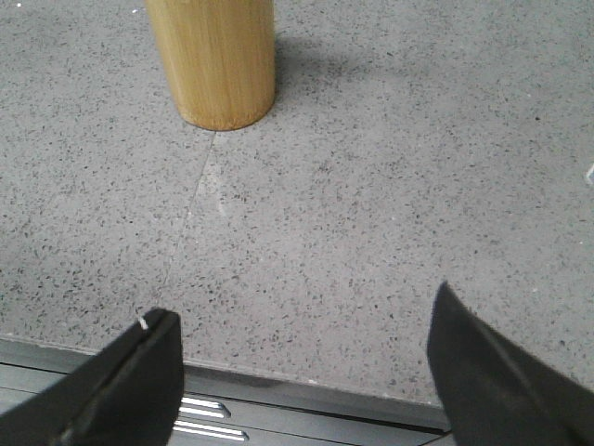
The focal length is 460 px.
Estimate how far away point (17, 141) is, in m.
0.337
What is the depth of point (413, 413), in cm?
24.9
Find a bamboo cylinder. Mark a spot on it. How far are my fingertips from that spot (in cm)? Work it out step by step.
Where the fingertips would meet: at (305, 337), depth: about 11.7 cm
Bamboo cylinder: at (215, 44), depth: about 27.8 cm
Ahead = object depth - fingertip depth = 27.8 - 11.7 = 16.1 cm
Right of the fingertips: about -5.0 cm
Down from the fingertips: about -13.3 cm
Total distance = sqrt(ahead^2 + right^2 + down^2) = sqrt(16.1^2 + (-5.0)^2 + (-13.3)^2) = 21.5 cm
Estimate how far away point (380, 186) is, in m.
0.314
